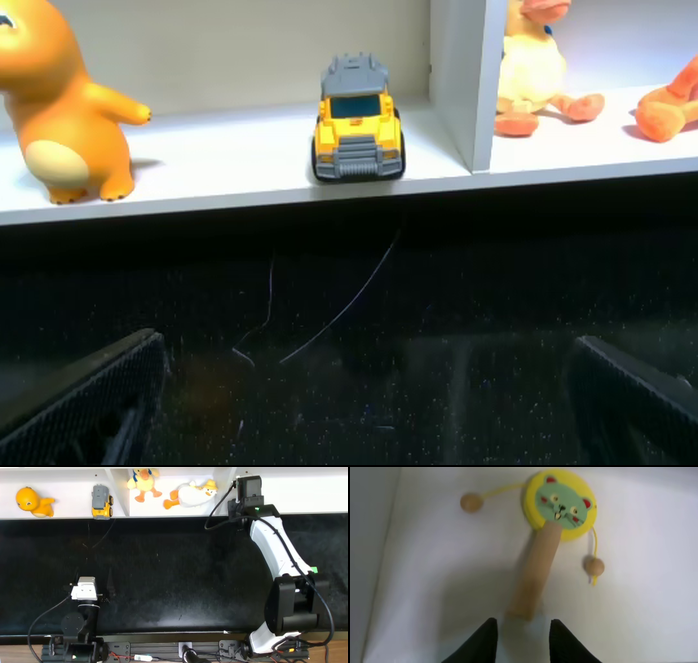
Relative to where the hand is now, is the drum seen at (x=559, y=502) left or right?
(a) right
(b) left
(a)
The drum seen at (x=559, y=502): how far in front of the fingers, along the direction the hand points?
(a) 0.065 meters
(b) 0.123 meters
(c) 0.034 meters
(a)
